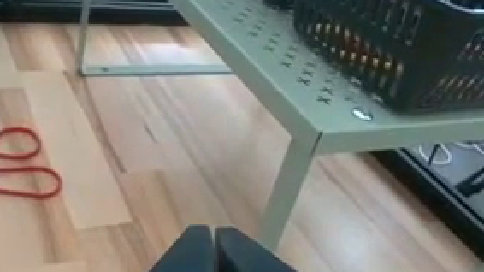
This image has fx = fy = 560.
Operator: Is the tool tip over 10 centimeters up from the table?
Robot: Yes.
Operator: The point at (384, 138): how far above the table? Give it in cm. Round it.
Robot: 15 centimeters.
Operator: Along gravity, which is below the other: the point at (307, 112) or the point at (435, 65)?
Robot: The point at (307, 112).
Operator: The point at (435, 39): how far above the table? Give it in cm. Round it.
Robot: 19 centimeters.
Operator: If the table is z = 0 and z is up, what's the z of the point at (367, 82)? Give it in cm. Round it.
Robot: 16 centimeters.
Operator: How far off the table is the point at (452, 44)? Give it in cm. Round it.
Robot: 19 centimeters.
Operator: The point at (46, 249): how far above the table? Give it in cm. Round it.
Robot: 0 centimeters.
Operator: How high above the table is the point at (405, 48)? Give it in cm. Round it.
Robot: 18 centimeters.
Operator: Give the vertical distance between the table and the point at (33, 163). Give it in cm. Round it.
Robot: 0 centimeters.
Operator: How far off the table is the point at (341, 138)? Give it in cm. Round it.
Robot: 15 centimeters.
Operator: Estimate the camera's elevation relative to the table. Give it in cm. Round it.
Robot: 26 centimeters.
